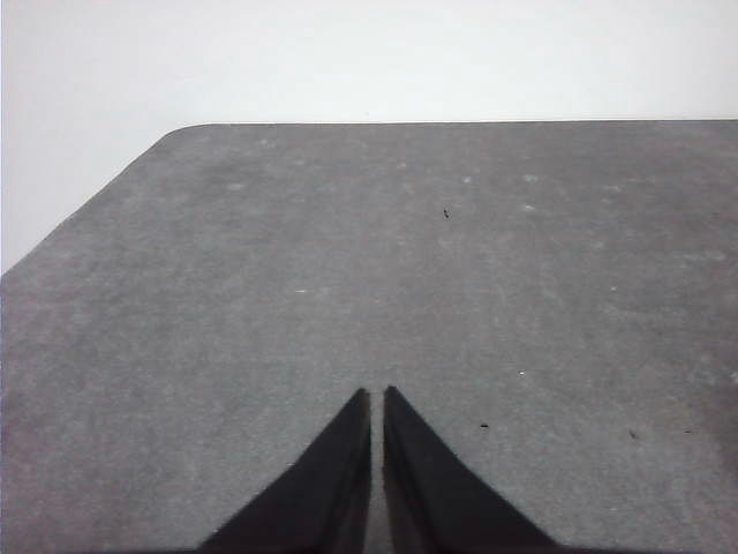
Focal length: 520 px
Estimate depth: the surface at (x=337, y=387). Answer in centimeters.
29.0cm

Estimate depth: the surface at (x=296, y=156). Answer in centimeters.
60.1cm

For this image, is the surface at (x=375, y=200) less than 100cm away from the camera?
yep

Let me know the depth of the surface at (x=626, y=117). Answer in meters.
0.692m

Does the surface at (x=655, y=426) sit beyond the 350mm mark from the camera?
nope

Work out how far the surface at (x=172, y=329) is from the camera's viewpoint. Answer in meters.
0.336m

